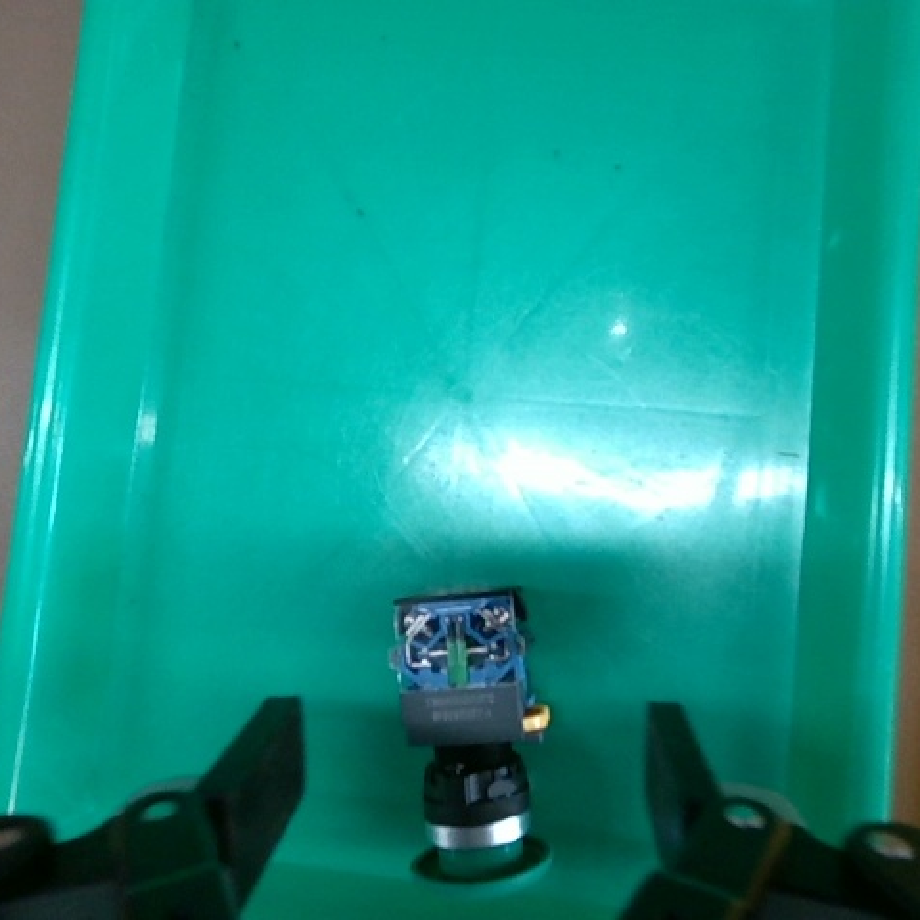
**What left-right and up-down translation of the end effector aligns it with the green tray at (x=443, y=296), leaving depth alone, in centimeters? Return JSON. Use signs: + is left and up.**
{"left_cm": 1.5, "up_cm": 10.4}

**how far do the fingers have to go forward to get to the green tray at (x=443, y=296)
In centimeters, please. Return JSON.**
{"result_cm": 8.5}

